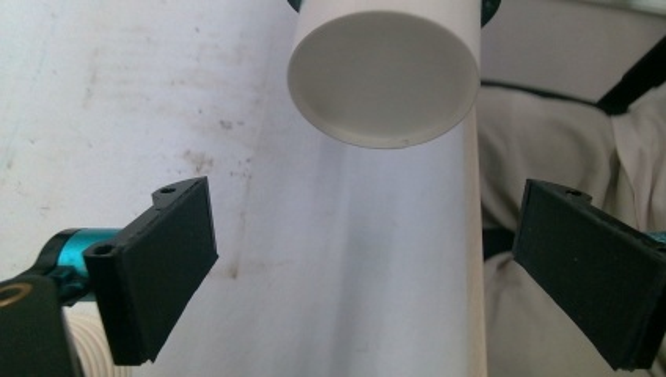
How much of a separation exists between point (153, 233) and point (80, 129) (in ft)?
0.676

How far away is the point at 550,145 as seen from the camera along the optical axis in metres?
0.391

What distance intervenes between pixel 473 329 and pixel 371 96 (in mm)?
155

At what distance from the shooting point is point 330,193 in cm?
22.1

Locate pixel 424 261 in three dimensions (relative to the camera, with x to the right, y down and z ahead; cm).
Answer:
(5.7, 4.5, 21.1)

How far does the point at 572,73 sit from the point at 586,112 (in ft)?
1.137

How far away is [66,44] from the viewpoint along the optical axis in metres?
0.244

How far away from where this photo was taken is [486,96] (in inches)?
15.96

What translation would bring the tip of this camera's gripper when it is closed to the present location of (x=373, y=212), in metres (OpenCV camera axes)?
(0.016, 0.008, 0.105)

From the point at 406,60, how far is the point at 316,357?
0.533 feet

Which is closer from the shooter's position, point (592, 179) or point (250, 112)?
point (250, 112)

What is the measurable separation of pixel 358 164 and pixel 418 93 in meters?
0.107

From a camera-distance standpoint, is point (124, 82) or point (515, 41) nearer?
point (124, 82)

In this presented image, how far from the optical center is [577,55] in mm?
696

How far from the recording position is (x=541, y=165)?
0.383 metres

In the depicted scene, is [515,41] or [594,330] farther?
[515,41]

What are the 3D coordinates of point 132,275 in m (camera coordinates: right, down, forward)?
(-0.039, 0.017, 0.066)

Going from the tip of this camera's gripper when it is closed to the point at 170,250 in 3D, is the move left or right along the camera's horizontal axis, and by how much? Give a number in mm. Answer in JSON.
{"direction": "left", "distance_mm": 48}

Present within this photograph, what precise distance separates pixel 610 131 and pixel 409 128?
0.405 meters

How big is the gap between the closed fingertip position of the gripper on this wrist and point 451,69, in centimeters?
5.6

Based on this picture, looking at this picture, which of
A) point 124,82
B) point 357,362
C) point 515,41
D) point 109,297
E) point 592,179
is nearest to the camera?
point 109,297

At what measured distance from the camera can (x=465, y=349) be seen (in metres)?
0.197

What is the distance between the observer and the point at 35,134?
0.223 meters

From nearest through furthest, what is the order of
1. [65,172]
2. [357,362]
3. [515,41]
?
1. [357,362]
2. [65,172]
3. [515,41]

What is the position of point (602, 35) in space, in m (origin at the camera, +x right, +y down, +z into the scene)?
(0.567, -0.323, 0.713)

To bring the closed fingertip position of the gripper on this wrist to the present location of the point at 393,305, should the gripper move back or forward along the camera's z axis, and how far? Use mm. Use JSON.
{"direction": "forward", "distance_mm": 89}

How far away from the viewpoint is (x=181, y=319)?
194 millimetres
